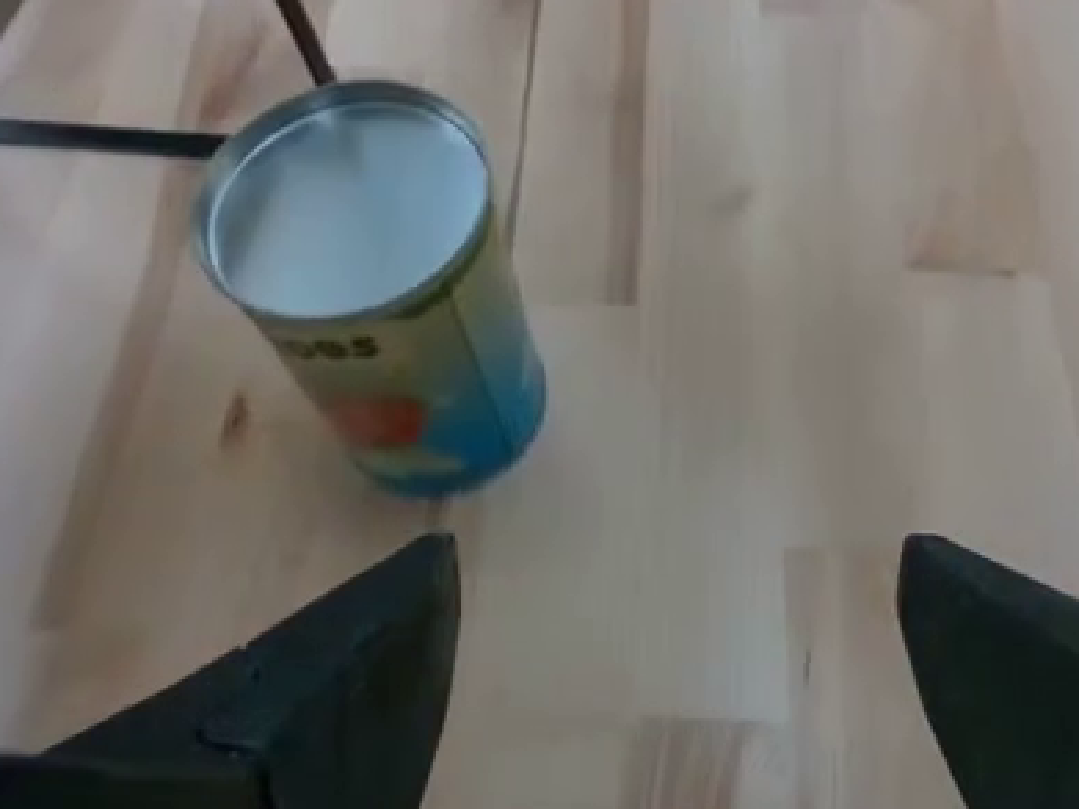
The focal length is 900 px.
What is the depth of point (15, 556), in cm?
27.0
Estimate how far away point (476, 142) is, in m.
0.203
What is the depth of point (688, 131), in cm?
32.4
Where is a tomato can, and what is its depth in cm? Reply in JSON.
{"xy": [373, 285], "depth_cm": 18.9}
